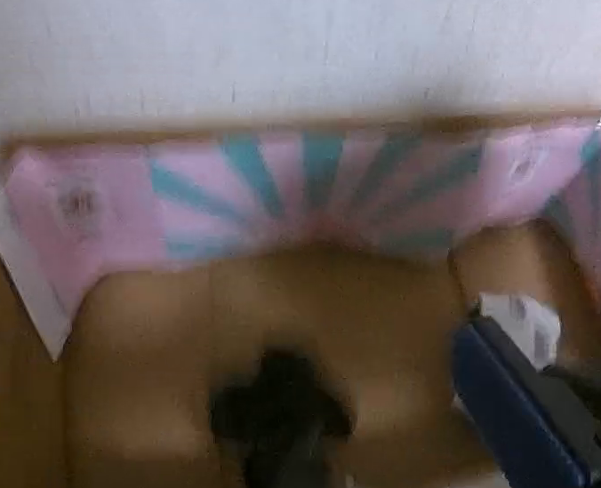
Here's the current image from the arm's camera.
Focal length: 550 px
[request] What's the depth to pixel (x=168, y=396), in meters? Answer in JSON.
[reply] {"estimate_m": 0.278}
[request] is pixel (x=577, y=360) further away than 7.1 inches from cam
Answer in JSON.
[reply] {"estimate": true}
